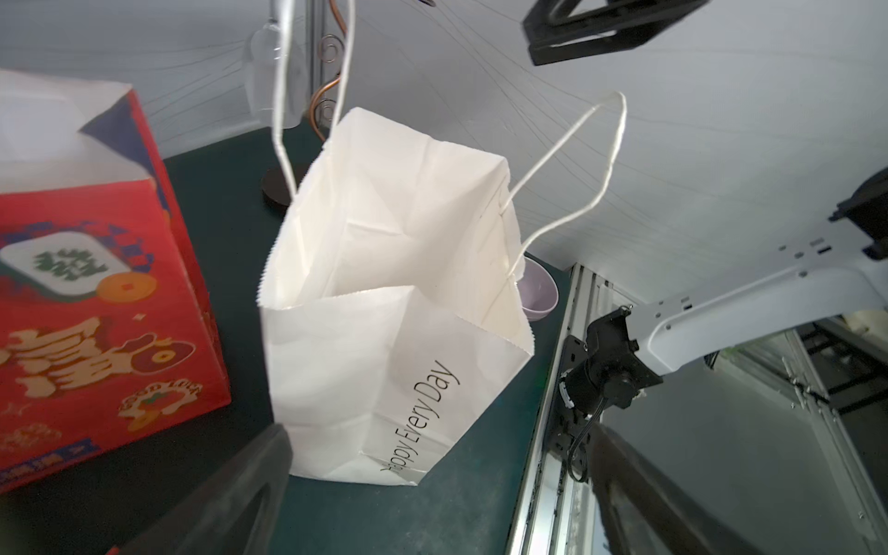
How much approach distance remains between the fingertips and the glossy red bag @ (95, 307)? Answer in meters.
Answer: 0.096
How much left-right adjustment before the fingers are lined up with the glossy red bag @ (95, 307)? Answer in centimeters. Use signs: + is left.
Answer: +20.8
